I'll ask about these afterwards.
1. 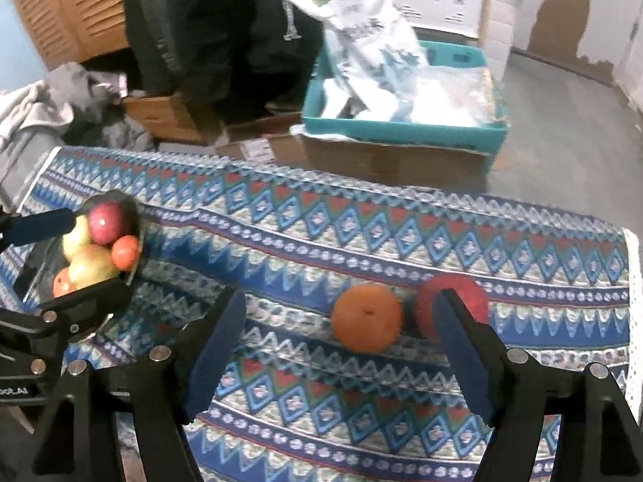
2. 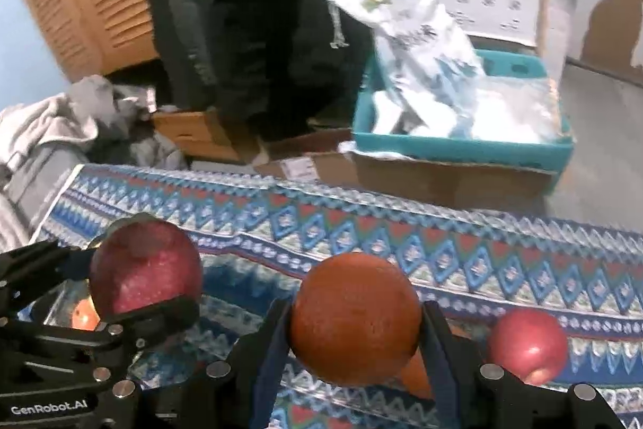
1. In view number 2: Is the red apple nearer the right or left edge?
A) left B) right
B
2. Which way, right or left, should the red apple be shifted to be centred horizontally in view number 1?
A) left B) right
B
